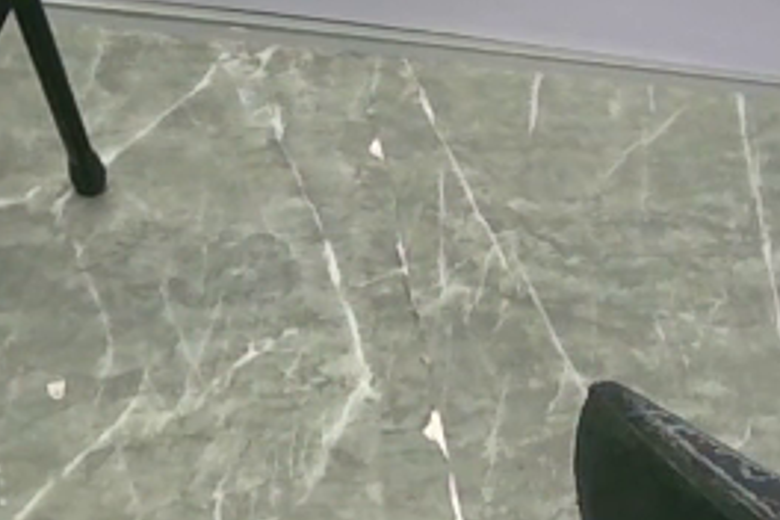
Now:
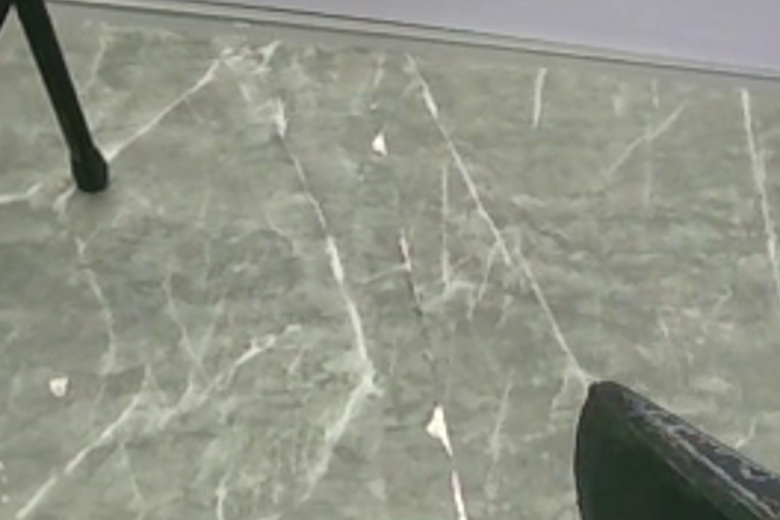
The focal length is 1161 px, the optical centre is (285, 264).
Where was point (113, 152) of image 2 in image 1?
[111, 156]
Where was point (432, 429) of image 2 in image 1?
[429, 433]
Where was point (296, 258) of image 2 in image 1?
[294, 262]
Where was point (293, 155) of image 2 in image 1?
[291, 159]
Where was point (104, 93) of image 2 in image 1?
[102, 97]
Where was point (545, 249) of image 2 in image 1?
[541, 253]
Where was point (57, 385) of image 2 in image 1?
[55, 388]
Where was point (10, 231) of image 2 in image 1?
[8, 235]
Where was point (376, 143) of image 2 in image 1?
[373, 147]
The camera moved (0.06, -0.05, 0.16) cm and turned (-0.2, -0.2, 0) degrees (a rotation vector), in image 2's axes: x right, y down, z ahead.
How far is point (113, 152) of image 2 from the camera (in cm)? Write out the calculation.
Match in image 1: (111, 156)
Lens distortion: small
Without the rotation = (111, 156) rotated by (0.2, 0.2, 0) degrees = (115, 152)
Parallax in x = 115 - 113 = 2 px, too small to triangulate
Estimated depth ≈ 62.7 cm
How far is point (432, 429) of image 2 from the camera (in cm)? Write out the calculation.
Match in image 1: (429, 433)
Lens distortion: small
Without the rotation = (429, 433) rotated by (0.2, 0.2, 0) degrees = (433, 429)
Parallax in x = 433 - 432 = 1 px, too small to triangulate
Estimated depth ≈ 54.3 cm
